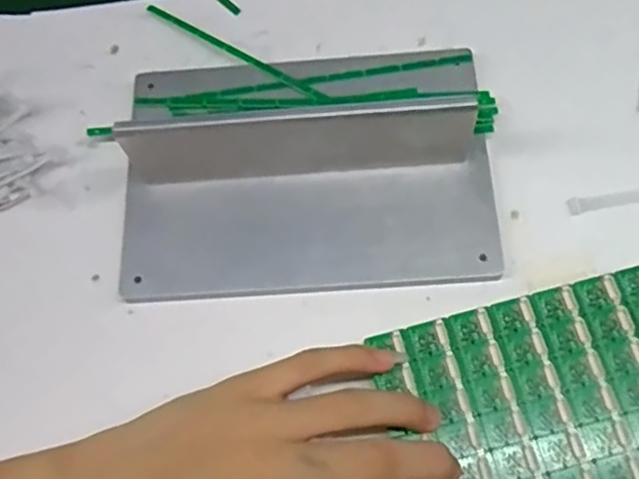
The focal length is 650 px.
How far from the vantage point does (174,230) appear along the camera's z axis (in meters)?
0.349

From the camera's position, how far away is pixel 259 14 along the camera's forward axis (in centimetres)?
40.7

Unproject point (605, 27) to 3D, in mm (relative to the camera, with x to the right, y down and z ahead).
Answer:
(173, -128, 391)

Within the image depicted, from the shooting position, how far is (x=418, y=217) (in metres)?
0.342

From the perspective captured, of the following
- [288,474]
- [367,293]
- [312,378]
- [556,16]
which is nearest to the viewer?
[288,474]

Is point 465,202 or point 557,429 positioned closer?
point 557,429

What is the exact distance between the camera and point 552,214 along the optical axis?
35.1cm

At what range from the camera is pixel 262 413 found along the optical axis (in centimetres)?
27.1

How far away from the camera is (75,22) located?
0.406 metres

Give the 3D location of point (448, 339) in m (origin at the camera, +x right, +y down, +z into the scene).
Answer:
(0.062, 0.048, 0.312)

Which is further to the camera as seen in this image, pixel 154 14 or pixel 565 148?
pixel 154 14

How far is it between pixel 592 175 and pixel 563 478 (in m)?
0.163

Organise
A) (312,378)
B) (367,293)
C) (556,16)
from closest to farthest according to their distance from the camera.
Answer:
(312,378)
(367,293)
(556,16)

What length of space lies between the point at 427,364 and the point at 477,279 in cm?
5.4

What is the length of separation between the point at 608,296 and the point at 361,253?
0.123 meters

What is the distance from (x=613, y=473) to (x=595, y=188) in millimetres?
149

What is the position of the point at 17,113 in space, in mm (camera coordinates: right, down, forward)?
(-175, -73, 382)

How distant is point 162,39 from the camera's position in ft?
1.312

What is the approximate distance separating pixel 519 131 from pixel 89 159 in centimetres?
24.6

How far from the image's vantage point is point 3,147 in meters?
0.376

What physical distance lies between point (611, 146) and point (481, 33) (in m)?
0.100

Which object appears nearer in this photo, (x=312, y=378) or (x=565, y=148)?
(x=312, y=378)

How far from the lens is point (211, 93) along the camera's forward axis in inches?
14.72
